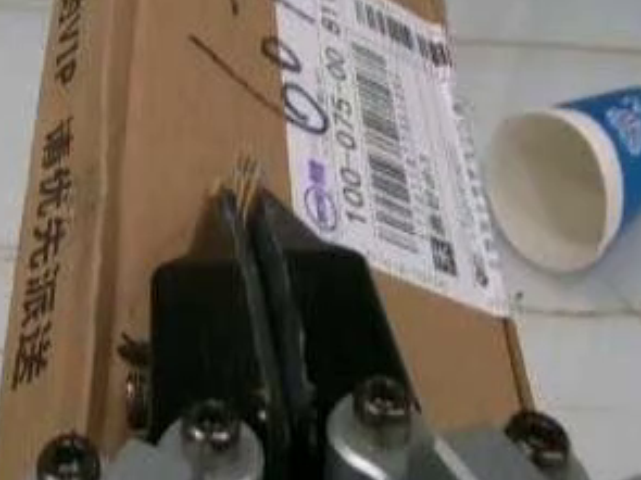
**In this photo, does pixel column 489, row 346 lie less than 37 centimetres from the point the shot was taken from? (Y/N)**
Y

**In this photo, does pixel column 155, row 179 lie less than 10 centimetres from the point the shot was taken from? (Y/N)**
N

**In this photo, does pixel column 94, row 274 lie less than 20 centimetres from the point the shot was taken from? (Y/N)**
Y

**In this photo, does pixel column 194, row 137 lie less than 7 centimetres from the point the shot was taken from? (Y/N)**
N

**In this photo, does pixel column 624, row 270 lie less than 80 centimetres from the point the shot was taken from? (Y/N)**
Y

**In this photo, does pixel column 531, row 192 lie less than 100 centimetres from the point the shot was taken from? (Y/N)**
Y

